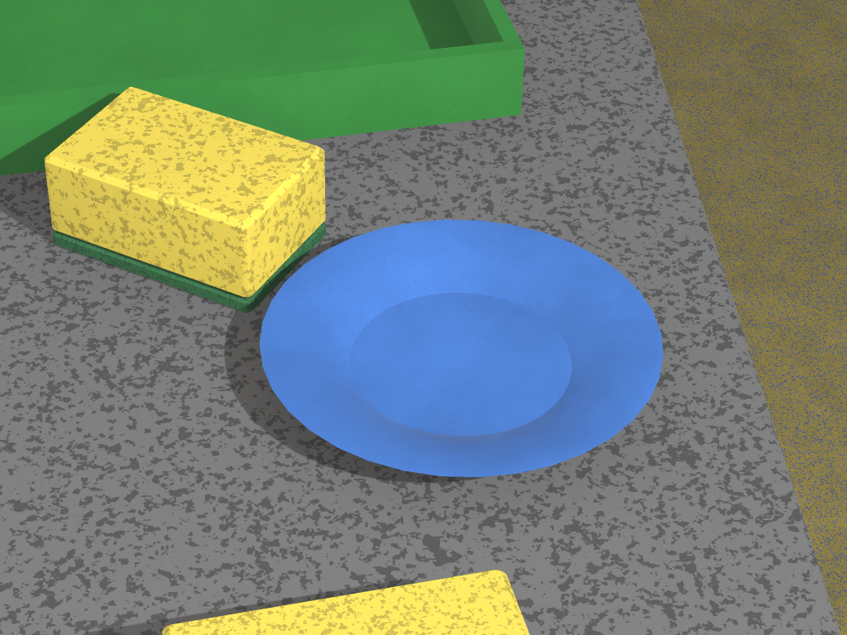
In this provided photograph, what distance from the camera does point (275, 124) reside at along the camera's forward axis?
846mm

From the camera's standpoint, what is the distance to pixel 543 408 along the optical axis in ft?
2.37

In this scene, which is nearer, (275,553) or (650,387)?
(275,553)

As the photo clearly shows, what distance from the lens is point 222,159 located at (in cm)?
77.1

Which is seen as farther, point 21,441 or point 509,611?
point 21,441

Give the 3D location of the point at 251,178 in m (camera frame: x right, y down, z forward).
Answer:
(-0.062, -0.050, 0.762)

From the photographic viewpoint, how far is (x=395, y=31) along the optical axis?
3.000 ft

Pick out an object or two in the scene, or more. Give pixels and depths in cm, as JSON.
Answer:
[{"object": "plate", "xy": [461, 348], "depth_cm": 74.7}]

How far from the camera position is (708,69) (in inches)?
96.96

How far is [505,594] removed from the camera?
61.8 cm

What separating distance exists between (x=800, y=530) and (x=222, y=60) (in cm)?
34.4

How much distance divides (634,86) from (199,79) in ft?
0.61

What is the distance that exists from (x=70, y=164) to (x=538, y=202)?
18.2 centimetres

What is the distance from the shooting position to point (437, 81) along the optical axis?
0.85m

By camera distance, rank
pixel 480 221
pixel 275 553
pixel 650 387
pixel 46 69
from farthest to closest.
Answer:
1. pixel 46 69
2. pixel 480 221
3. pixel 650 387
4. pixel 275 553

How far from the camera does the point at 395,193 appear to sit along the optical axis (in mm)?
826

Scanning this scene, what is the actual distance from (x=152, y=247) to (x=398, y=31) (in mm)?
196

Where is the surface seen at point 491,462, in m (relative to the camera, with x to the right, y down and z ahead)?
(0.022, 0.047, 0.687)
